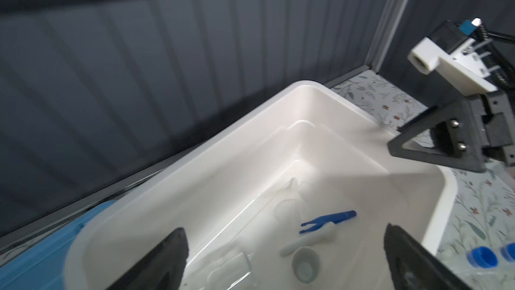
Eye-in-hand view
- Does nudging the white pestle at (325, 234) on its left side, as the camera sees it, move it farther or closer, relative to the blue plastic lid at (481, 256)?
- closer
- To set a sponge in the same half of the image as the blue plastic lid at (481, 256), should the robot put it in the left or right half?
- right
- Is 'go right' good advice for getting the gripper to the white pestle at (325, 234), judging by the camera view?
- yes
- If a second camera were placed far out along the first camera's view direction, facing back at it, which object would it see as closer, the white pestle at (325, 234) or the blue plastic lid at (481, 256)?
- the white pestle
